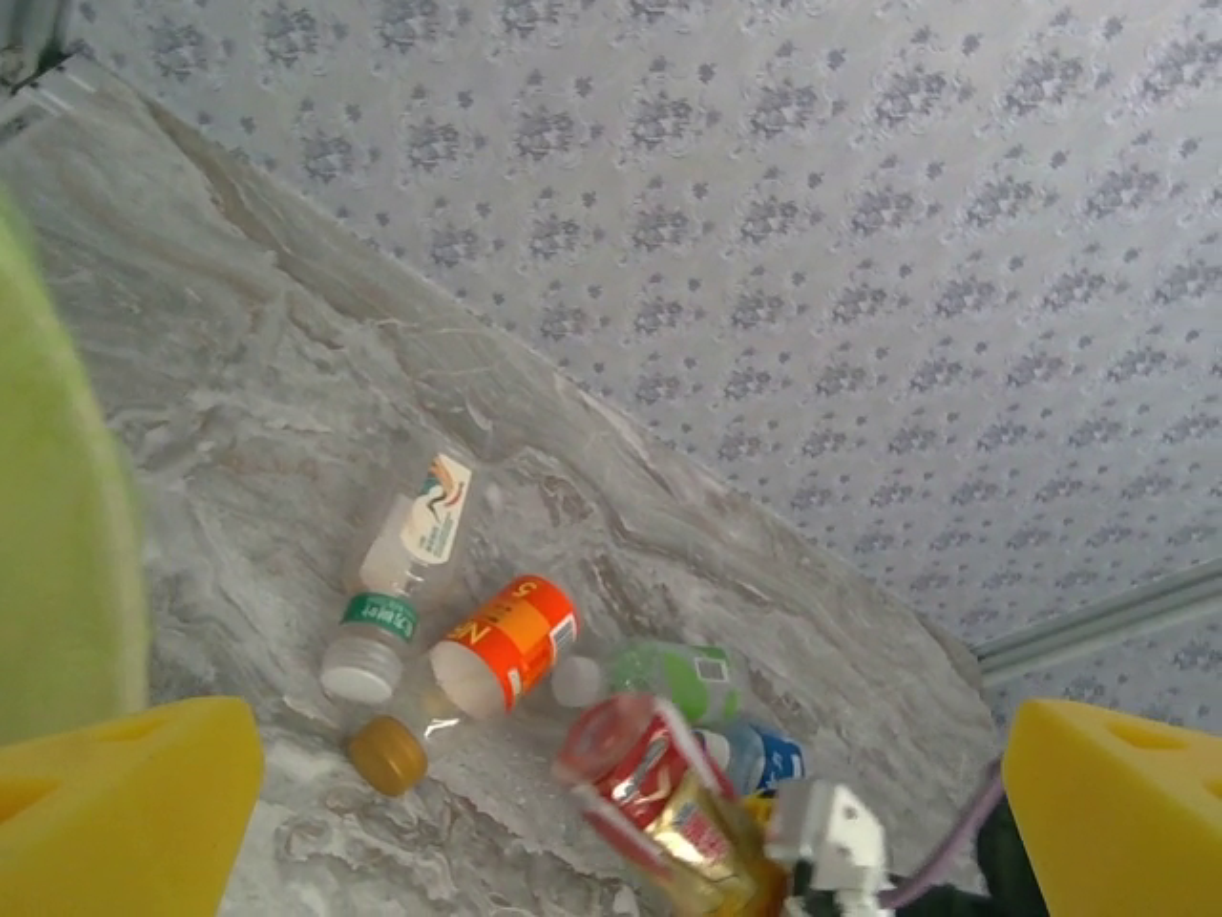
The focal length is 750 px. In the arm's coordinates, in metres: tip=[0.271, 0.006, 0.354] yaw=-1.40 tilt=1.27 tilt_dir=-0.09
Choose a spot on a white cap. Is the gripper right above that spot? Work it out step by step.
White cap: pixel (363, 669)
Going straight down, the gripper lands: below the picture
Error right in the picture ≈ 0.066 m
Error up in the picture ≈ 0.140 m
Picture right, in the arm's axes = (cos(yaw), sin(yaw)) = (cos(-1.40), sin(-1.40)) = (0.170, -0.985)
Picture up, in the arm's axes = (-sin(yaw), cos(yaw)) = (0.985, 0.170)
Move = error right · picture right + error up · picture up = 0.066 · (0.170, -0.985) + 0.140 · (0.985, 0.170) = (0.149, -0.041) m
Target = tip + move = (0.271, 0.006) + (0.149, -0.041) = (0.420, -0.035) m
Length of the move = √(0.149² + (-0.041)²) = 0.155 m
Lined up (within 0.02 m)? 0.155 ≥ 0.02, so no
